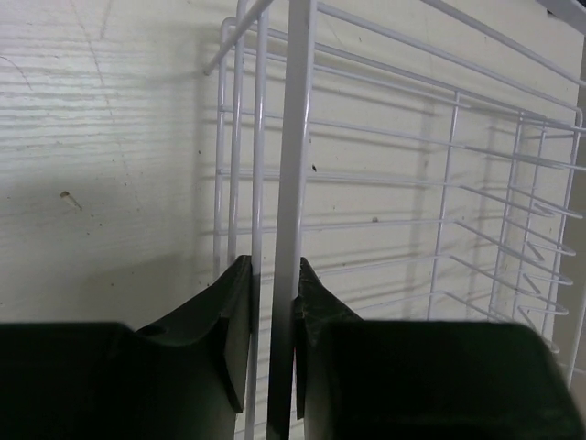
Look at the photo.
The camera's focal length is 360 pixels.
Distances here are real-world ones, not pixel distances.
Q1. Give me the direct distance from point <539, 90> to point <408, 93>. Tell me briefly.
A1. approx 23.3 centimeters

Q2. dist point <186, 271> to point <492, 93>? Tell me briefly.
A2. 33.5 centimeters or so.

Q3. Roughly how much farther back than point <186, 271> is point <495, 96>? Tell me briefly.
A3. It's 15.3 centimeters farther away.

Q4. Give the depth of point <408, 93> relative to the camera. Tell me briefly.
A4. Depth: 28.1 centimeters.

